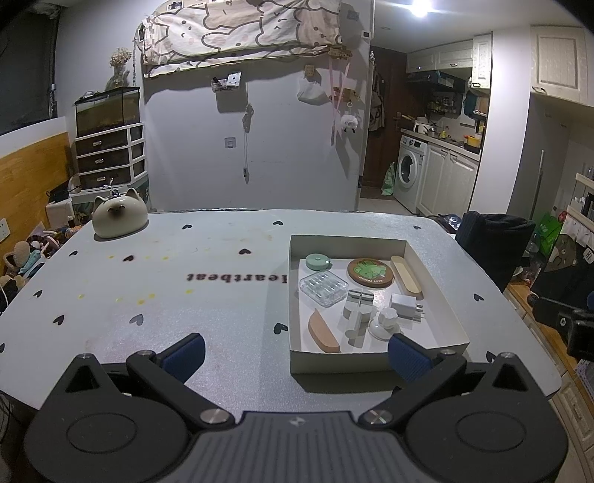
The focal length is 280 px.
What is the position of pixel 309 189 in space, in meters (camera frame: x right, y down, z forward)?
(0.068, -0.418, 1.384)

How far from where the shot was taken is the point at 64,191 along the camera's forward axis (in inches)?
40.51

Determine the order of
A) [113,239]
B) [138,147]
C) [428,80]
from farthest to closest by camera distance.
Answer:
[428,80] → [138,147] → [113,239]

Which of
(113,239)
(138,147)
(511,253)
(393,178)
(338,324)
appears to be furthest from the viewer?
(393,178)

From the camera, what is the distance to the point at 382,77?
263.6cm

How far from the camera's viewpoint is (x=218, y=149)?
4.067 feet

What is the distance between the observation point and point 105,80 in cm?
91.2

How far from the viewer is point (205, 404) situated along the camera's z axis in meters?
0.065

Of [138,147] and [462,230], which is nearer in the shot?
[462,230]

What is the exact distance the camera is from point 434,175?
2307 millimetres

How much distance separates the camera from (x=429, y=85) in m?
2.358

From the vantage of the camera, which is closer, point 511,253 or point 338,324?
point 338,324

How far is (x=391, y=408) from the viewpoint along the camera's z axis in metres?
0.063

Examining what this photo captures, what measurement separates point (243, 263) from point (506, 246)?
0.825 m

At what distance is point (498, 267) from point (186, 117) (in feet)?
4.860

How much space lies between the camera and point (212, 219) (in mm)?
758

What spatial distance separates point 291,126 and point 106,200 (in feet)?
2.985

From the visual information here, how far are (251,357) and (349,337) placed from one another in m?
0.148

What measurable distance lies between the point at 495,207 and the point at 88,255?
215.3 cm

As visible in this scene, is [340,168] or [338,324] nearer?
[338,324]

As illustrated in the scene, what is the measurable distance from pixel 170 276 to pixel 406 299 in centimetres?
45.7

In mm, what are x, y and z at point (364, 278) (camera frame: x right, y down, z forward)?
(132, 16, 529)

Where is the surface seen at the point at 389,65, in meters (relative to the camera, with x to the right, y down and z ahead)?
(1.131, -2.490, 2.543)
